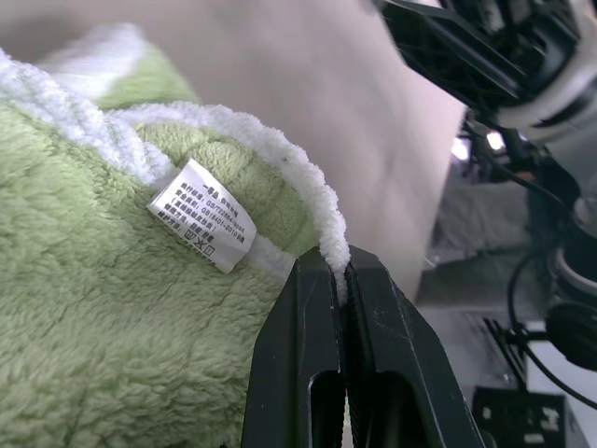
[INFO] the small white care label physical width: 18 mm.
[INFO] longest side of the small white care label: 28 mm.
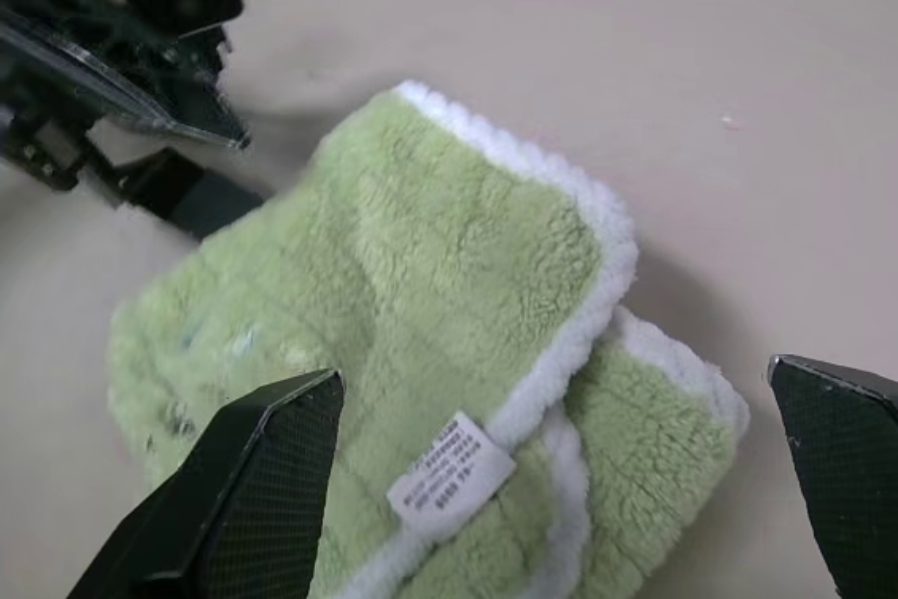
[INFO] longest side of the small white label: 27 mm.
